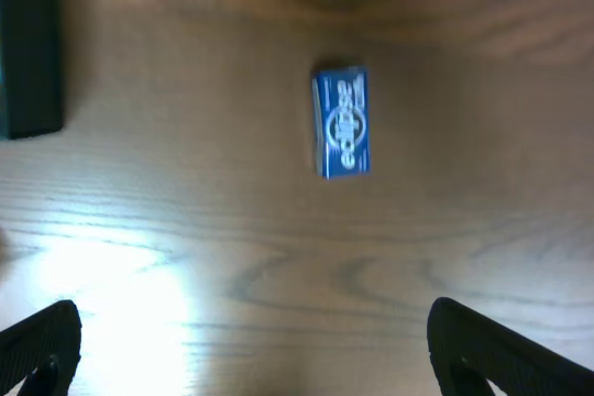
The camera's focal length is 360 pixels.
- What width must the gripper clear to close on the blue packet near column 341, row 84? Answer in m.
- My estimate is 0.040 m.
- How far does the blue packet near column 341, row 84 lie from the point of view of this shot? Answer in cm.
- Around 25.1 cm.
